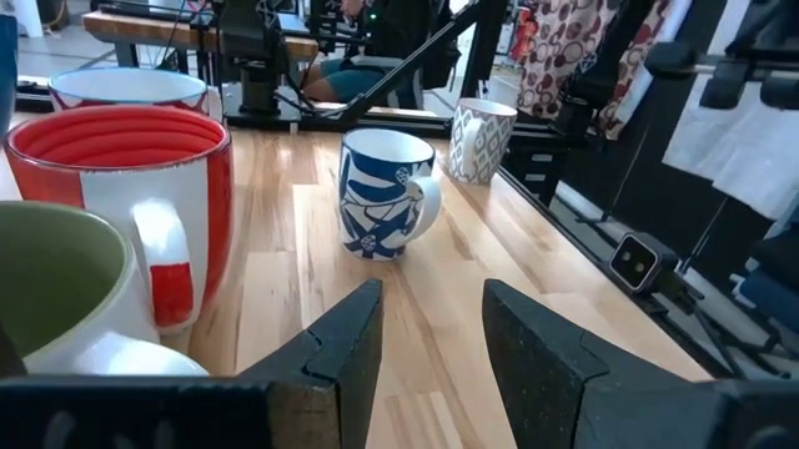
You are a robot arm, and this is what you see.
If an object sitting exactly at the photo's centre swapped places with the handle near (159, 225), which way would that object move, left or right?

Left

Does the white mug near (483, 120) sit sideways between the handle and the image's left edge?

No

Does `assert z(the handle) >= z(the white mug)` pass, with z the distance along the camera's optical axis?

No

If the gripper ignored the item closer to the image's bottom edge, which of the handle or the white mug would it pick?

The white mug

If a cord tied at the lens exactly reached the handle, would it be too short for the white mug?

Yes

